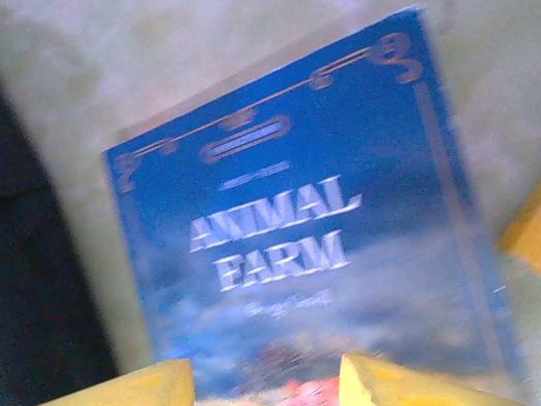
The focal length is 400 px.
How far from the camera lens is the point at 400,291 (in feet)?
0.46

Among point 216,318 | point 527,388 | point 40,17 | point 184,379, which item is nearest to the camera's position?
point 184,379

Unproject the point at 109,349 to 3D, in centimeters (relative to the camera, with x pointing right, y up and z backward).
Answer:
(-8.6, -7.8, -20.6)

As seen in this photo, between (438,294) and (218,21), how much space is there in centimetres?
14.3

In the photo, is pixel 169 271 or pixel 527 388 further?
pixel 169 271

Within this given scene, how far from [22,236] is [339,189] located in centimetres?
15.7

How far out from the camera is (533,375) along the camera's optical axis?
0.447ft

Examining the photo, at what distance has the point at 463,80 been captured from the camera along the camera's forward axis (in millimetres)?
142

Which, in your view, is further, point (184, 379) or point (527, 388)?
point (527, 388)

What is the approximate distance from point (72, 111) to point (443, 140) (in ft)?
0.61

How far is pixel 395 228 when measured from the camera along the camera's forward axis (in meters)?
0.14

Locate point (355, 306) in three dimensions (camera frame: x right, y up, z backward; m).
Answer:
(0.031, -0.038, -0.146)

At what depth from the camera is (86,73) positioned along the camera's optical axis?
20.9 cm

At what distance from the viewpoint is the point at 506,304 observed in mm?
139

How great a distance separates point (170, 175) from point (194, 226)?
25 mm

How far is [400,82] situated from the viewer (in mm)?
133

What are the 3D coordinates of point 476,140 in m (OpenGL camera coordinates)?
(0.071, 0.022, -0.141)

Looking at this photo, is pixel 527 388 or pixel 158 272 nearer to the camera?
pixel 527 388

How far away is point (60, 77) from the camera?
0.22 meters

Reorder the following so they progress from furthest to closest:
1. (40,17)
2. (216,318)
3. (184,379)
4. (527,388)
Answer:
(40,17), (216,318), (527,388), (184,379)

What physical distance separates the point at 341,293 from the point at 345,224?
0.085 feet

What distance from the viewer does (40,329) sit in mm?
173

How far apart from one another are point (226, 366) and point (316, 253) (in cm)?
6.5
